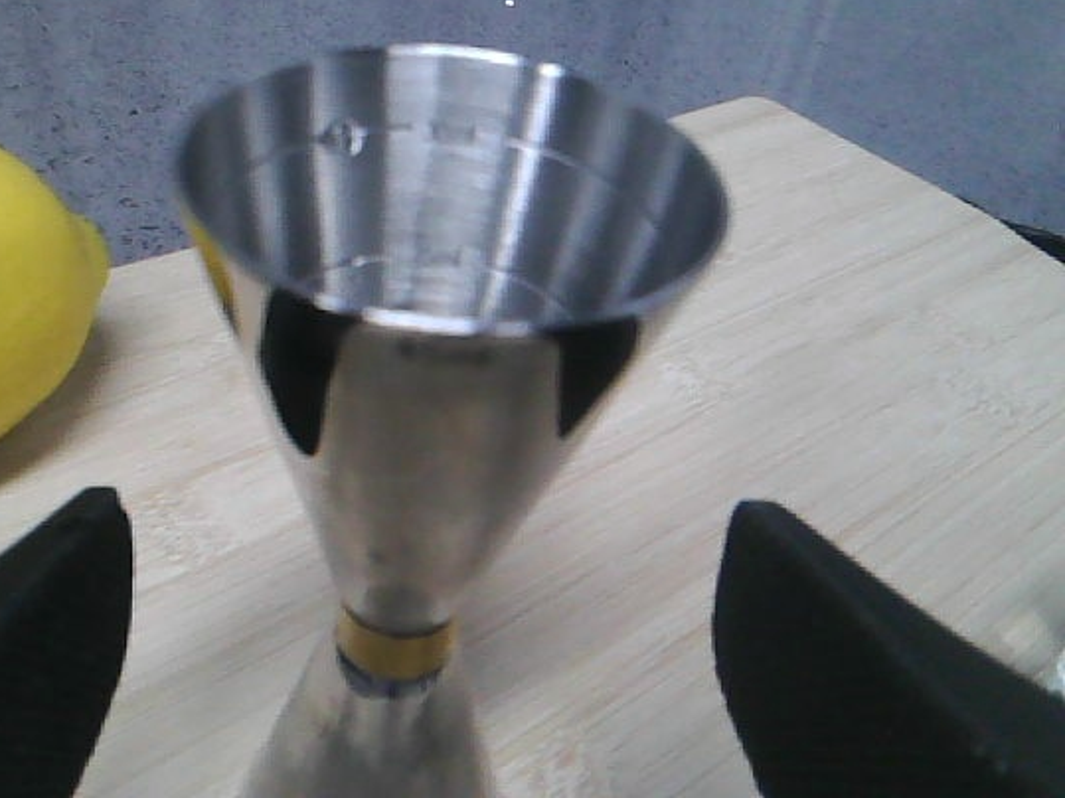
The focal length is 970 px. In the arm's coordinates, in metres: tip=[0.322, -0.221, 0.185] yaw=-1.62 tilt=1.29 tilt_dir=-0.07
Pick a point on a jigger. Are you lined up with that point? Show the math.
Jigger: at (447, 236)
Going straight down, the gripper lands at: (410, 686)
Gap right in the picture ≈ -0.002 m
Gap up in the picture ≈ 0.016 m
Picture right, in the arm's axes = (cos(yaw), sin(yaw)) = (cos(-1.62), sin(-1.62)) = (-0.049, -0.999)
Picture up, in the arm's axes = (-sin(yaw), cos(yaw)) = (0.999, -0.049)
Move = gap right × picture right + gap up × picture up = -0.002 × (-0.049, -0.999) + 0.016 × (0.999, -0.049) = (0.016, 0.001) m
Goal = tip + move = (0.322, -0.221) + (0.016, 0.001) = (0.338, -0.220) m
Length of the move = √(0.016² + 0.001²) = 0.016 m
Lined up (within 0.02 m)? 0.016 < 0.02, so yes
